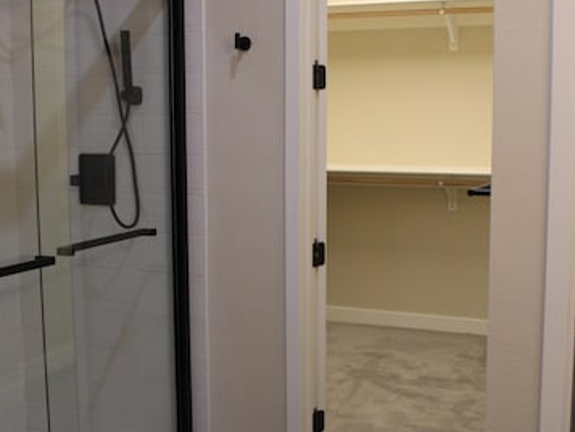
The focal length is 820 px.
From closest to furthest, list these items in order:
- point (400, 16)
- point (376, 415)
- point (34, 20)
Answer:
point (34, 20) < point (376, 415) < point (400, 16)

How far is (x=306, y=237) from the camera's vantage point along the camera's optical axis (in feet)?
9.12

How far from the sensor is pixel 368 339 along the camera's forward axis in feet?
15.9

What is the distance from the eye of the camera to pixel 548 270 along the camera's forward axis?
71.6 inches

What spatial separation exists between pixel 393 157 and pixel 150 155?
236 cm

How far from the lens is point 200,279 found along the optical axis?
114 inches

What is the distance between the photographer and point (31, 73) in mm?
2513

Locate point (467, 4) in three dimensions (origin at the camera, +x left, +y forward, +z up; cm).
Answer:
(-93, 423, 109)

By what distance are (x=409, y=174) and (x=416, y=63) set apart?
0.73 metres

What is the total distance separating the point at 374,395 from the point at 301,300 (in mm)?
1305

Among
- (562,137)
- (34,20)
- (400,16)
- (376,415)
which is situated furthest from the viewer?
(400,16)

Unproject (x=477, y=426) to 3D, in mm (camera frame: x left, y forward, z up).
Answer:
(-820, 3513, -907)

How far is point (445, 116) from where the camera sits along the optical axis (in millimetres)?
4746

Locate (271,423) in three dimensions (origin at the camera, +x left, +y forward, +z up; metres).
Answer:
(0.06, 2.86, -0.72)

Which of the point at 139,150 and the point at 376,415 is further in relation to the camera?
the point at 376,415

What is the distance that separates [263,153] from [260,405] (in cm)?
88

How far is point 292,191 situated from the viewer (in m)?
2.73

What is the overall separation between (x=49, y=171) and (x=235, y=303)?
780 mm

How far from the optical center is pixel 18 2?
249 cm

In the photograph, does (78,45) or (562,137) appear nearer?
(562,137)

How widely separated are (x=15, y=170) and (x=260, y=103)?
0.81 metres

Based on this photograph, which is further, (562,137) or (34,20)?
(34,20)

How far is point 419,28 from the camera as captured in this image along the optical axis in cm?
475
